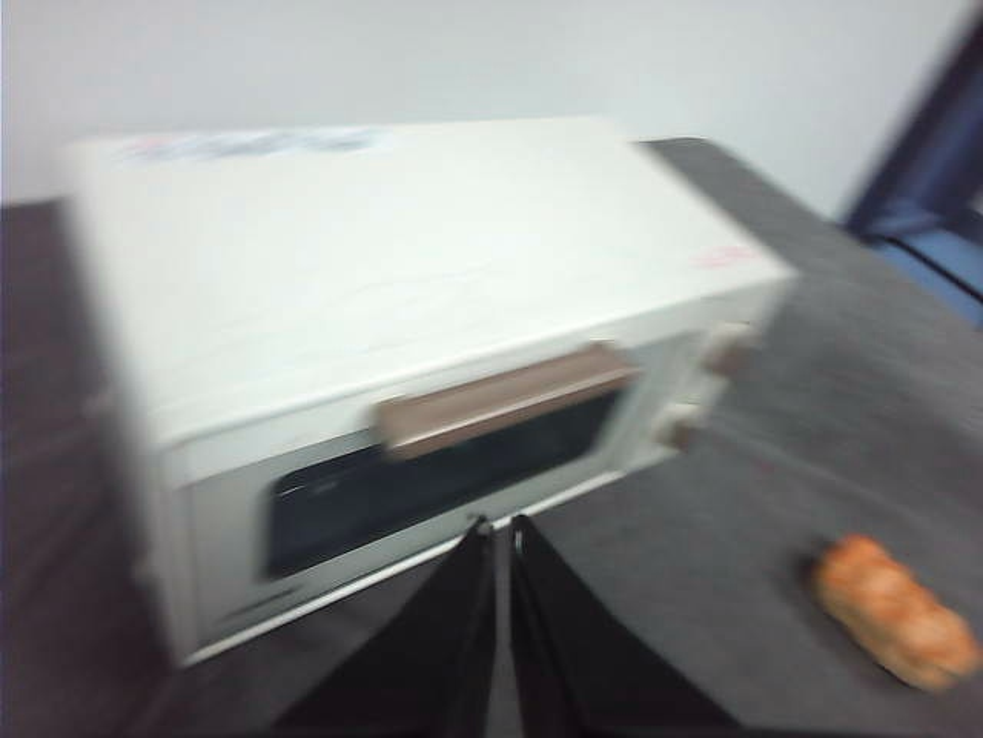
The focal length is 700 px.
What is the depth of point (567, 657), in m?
0.076
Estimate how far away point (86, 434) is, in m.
0.479
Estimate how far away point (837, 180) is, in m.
1.511
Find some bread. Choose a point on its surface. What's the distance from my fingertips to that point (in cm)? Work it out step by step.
Where the fingertips would meet: pixel (508, 537), depth ~ 12.3 cm
Bread: pixel (893, 615), depth ~ 47.1 cm
Forward = object depth - fingertip depth = 47.1 - 12.3 = 34.8 cm
Right of the fingertips ~ 26.1 cm
Down from the fingertips ~ 13.6 cm
Straight-line distance = sqrt(forward**2 + right**2 + down**2) = sqrt(34.8**2 + 26.1**2 + 13.6**2) = 45.6 cm
